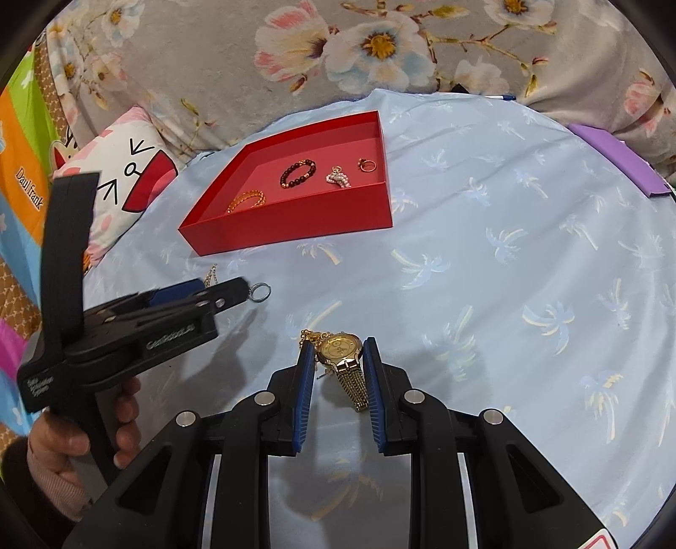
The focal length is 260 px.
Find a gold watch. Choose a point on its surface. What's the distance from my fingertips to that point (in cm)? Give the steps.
Where the fingertips would meet: pixel (341, 356), depth ≈ 12.9 cm
Gold watch: pixel (339, 351), depth ≈ 12.2 cm
Ahead = object depth - fingertip depth = 12.2 - 12.9 = -0.7 cm
Right of the fingertips ≈ -0.1 cm
Down from the fingertips ≈ -0.4 cm
Total distance = sqrt(ahead^2 + right^2 + down^2) = sqrt((-0.7)^2 + (-0.1)^2 + (-0.4)^2) = 0.8 cm
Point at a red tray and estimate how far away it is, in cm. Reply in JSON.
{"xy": [315, 208], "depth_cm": 23.0}
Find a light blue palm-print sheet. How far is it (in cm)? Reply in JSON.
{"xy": [519, 284], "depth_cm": 16.5}
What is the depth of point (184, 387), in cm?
18.3
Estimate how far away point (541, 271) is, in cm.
16.4
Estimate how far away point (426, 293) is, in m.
0.19
